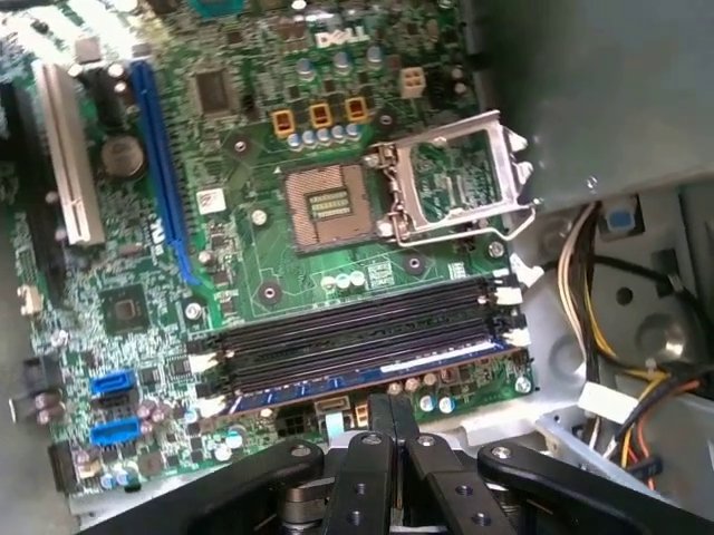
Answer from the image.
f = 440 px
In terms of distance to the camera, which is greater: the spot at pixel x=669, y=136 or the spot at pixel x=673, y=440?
spot at pixel x=673, y=440

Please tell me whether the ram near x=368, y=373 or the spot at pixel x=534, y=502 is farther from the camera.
ram near x=368, y=373

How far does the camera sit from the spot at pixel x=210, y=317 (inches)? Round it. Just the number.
9

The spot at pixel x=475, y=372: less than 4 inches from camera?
no

